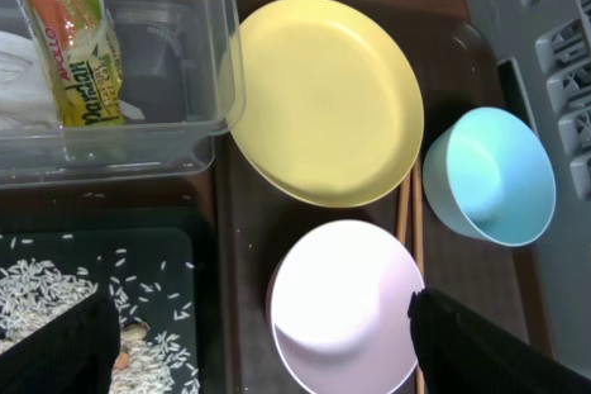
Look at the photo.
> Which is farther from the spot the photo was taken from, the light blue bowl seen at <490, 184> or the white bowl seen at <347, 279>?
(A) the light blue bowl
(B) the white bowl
A
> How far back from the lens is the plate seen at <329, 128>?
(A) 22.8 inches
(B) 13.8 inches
B
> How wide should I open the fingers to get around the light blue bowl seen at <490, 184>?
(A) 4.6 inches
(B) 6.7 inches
A
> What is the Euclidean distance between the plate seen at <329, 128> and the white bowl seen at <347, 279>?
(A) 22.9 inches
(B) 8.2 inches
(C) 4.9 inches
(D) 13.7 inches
C
